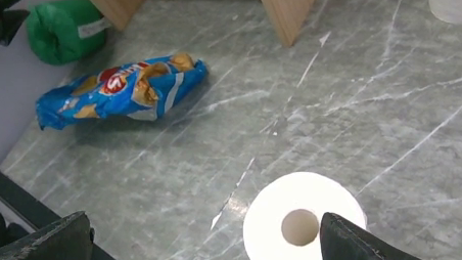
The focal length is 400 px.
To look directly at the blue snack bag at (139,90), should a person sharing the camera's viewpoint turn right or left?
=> Left
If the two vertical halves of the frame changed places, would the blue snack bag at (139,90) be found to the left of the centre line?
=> No
